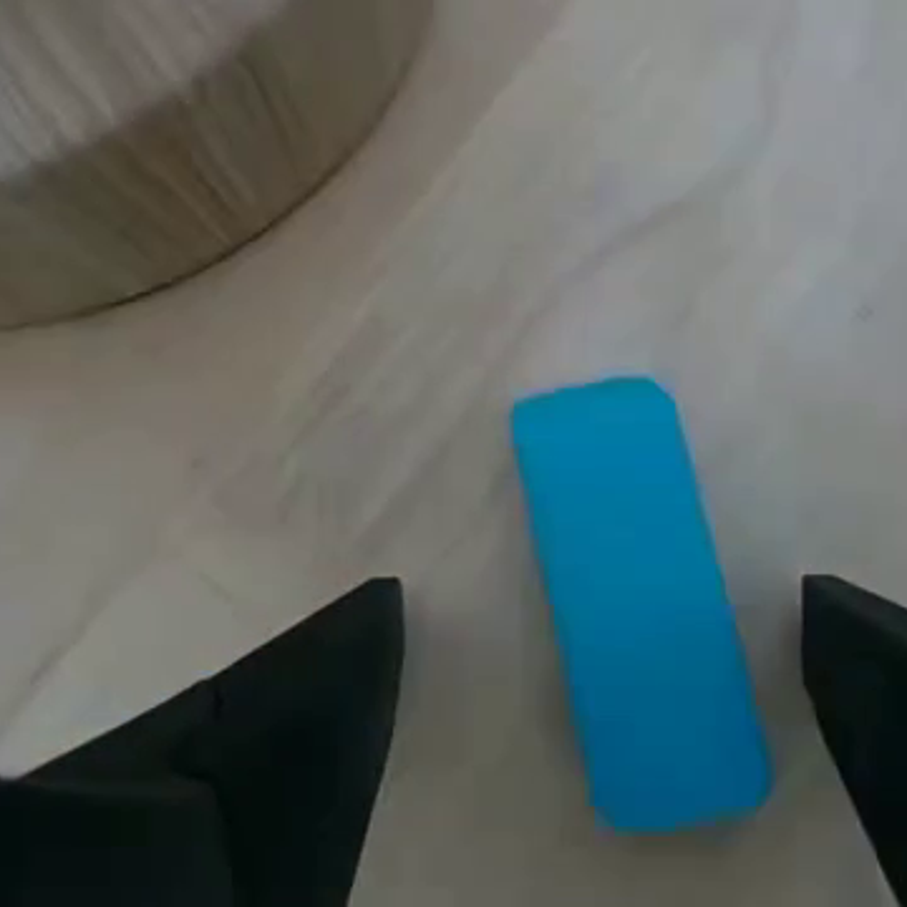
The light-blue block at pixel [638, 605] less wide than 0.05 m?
yep

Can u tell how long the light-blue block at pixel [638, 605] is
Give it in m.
0.056

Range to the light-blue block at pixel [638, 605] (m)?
0.100

